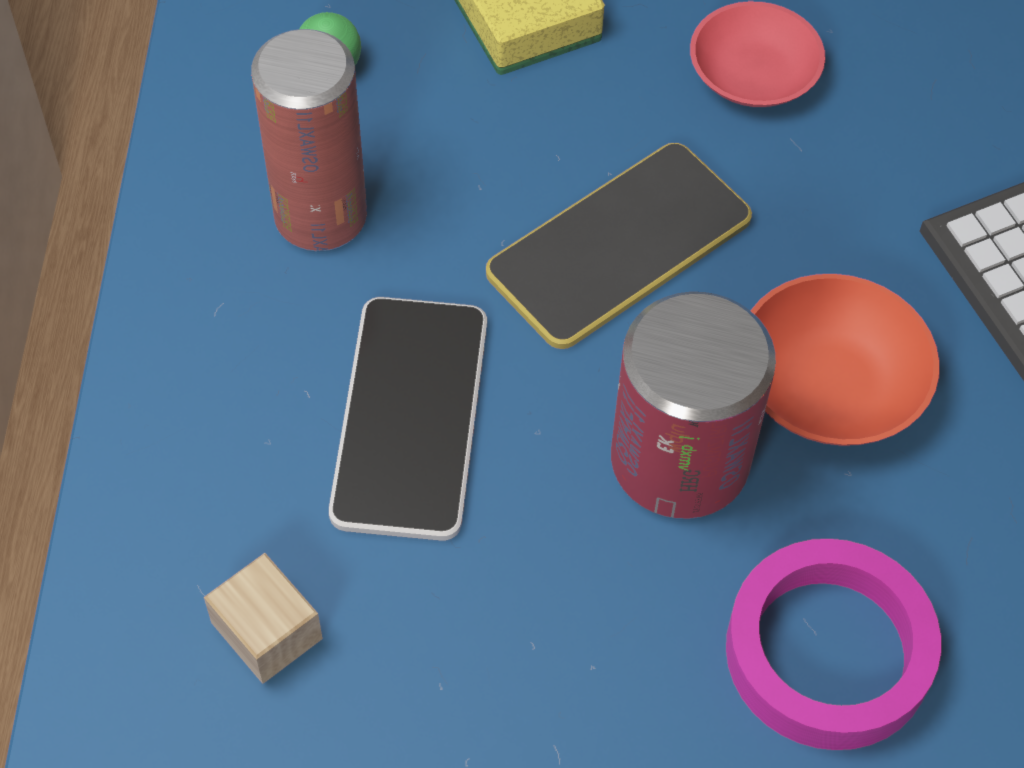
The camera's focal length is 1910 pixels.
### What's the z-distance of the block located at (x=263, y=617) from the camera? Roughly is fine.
93 cm

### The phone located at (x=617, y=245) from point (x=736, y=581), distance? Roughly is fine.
21 cm

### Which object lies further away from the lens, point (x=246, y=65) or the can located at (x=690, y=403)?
point (x=246, y=65)

